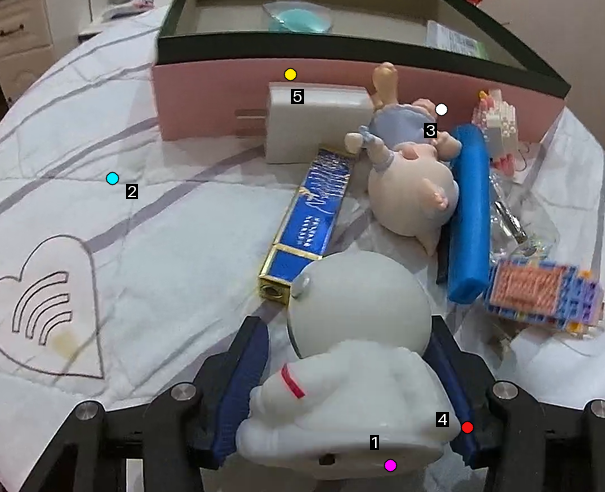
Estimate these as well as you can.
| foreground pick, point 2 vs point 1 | point 1 |
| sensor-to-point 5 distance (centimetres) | 15.3 |
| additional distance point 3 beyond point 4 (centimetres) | 12.2 |
